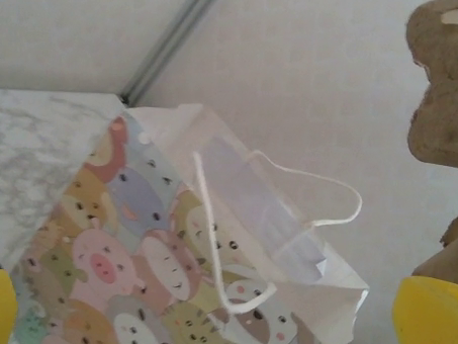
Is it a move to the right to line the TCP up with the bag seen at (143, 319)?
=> No
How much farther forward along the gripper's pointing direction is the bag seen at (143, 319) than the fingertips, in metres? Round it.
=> 0.14 metres
